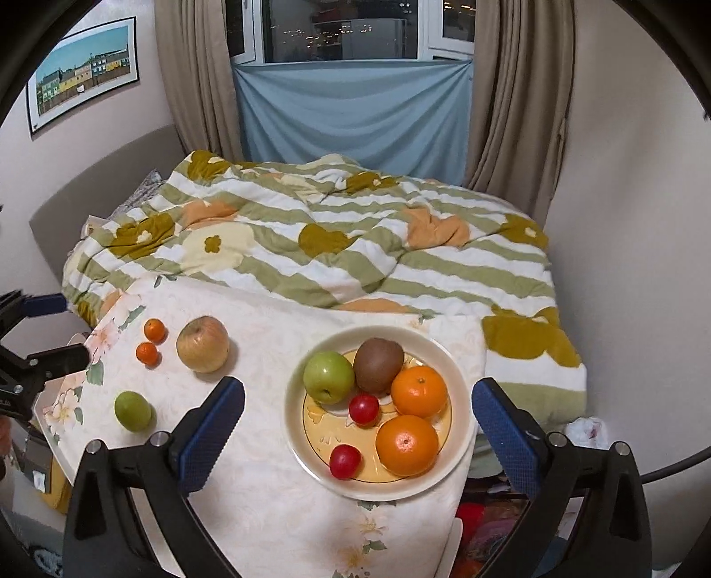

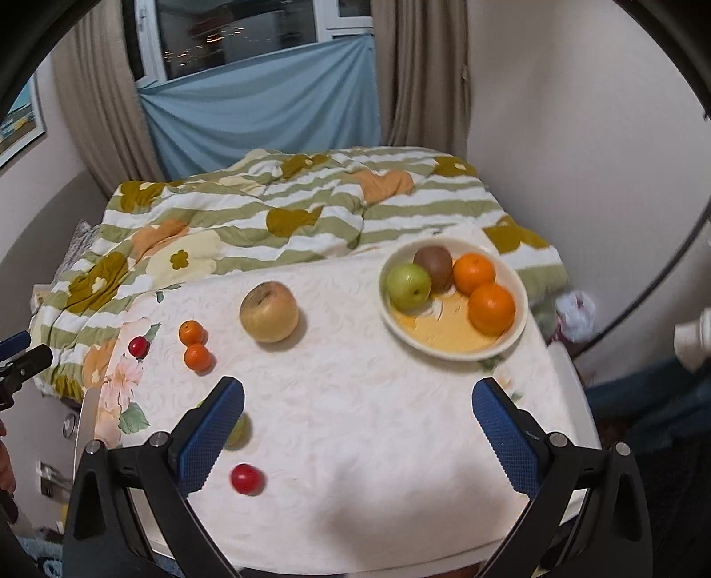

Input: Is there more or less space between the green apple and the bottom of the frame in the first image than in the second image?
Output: less
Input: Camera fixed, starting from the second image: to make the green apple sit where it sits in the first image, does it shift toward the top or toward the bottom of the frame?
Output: toward the bottom
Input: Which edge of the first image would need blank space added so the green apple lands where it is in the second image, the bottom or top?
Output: bottom
